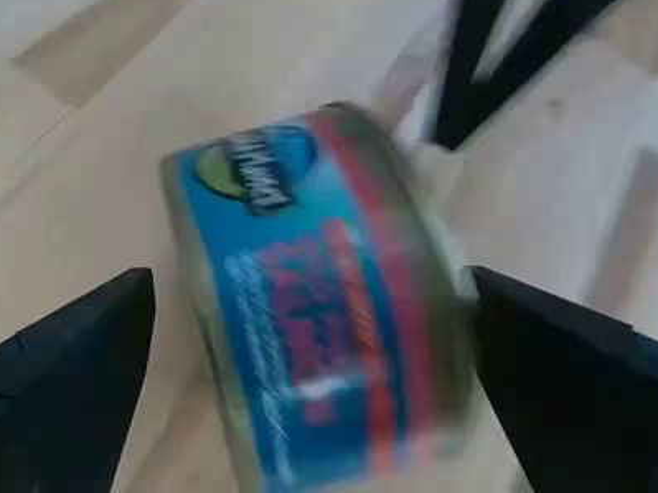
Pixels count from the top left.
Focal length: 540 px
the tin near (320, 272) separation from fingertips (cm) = 1.8
